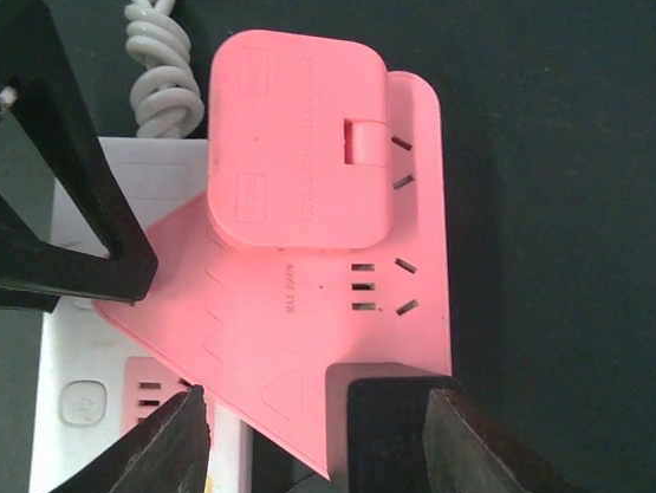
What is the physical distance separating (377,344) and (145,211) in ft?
0.344

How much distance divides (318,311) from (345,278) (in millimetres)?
13

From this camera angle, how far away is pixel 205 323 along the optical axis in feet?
0.467

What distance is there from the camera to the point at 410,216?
0.147 m

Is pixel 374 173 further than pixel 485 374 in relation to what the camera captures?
No

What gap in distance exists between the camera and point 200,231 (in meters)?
0.146

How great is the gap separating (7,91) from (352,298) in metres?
0.102

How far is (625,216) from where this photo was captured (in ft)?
0.659

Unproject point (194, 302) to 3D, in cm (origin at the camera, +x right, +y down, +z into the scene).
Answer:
(-4.2, 1.8, 14.3)

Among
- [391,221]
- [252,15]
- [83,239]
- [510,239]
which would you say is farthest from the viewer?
[252,15]

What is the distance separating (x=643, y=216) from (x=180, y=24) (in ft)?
0.752

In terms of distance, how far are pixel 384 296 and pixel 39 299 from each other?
120 mm

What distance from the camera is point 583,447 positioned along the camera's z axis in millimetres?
187

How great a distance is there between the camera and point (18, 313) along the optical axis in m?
0.207

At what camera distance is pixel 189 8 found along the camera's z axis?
8.93 inches

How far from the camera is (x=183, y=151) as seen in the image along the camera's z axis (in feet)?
0.602

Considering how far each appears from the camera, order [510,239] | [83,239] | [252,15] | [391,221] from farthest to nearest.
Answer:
[252,15] > [510,239] > [83,239] > [391,221]

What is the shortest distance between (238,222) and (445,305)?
0.068 m

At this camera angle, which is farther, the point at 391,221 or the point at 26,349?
the point at 26,349

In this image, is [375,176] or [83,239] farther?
[83,239]

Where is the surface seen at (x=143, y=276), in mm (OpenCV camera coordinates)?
(-55, 9, 135)

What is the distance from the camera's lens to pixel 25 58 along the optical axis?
3.76 inches

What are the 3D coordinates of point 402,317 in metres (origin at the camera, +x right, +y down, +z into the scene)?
(0.023, 0.022, 0.143)
